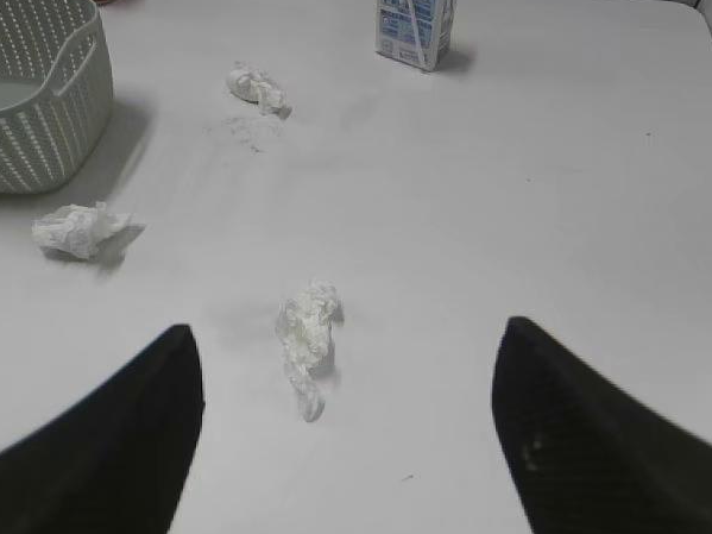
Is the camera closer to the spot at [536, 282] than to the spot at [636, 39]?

Yep

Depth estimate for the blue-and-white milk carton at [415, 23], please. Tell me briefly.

It's 19.6 inches away.

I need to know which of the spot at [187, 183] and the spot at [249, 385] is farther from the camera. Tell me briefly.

The spot at [187, 183] is more distant.

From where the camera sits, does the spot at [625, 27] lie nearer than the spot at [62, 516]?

Nope

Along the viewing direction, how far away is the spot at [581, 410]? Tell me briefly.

Looks like 3.3 inches.

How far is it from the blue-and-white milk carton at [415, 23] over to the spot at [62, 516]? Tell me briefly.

roughly 19.7 inches

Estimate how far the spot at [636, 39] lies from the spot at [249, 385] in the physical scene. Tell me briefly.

approx 18.7 inches

